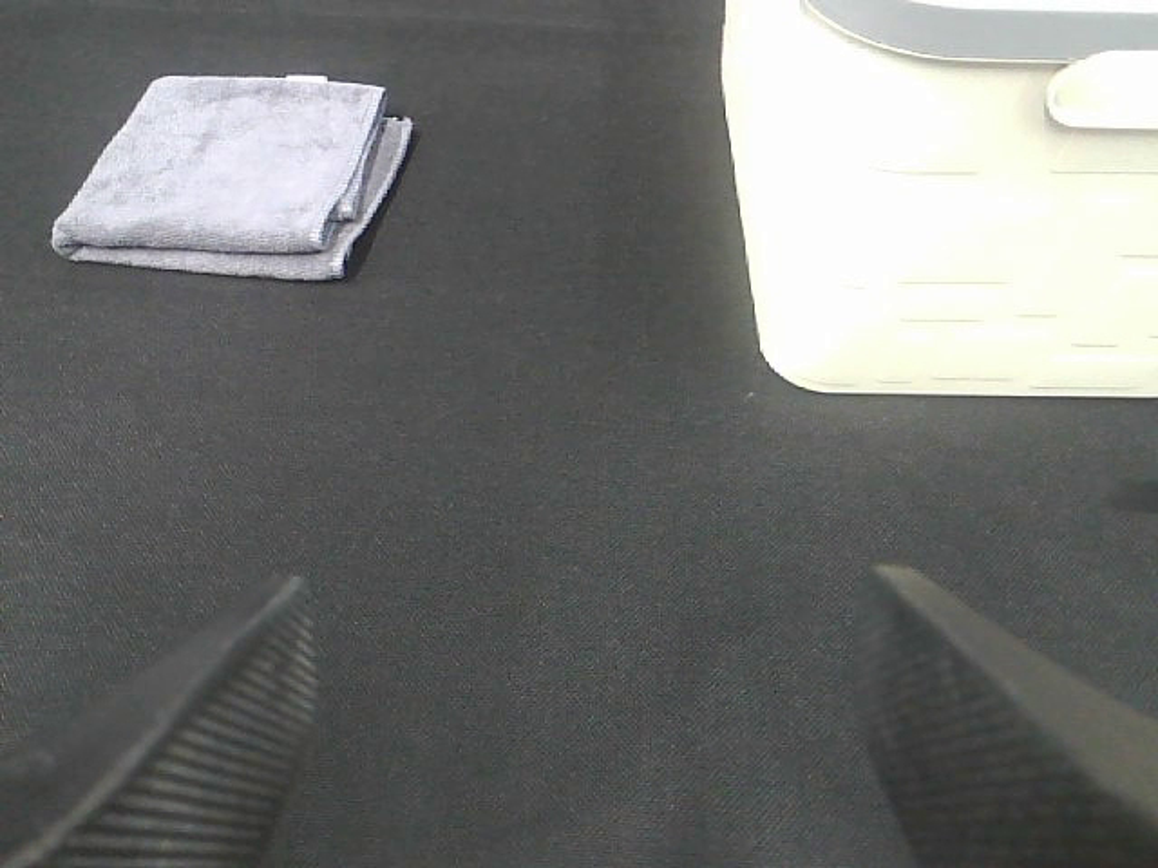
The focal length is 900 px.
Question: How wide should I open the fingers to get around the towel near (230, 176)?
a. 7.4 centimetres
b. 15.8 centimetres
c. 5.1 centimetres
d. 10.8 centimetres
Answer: b

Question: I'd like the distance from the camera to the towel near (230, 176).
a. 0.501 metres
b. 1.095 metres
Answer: a

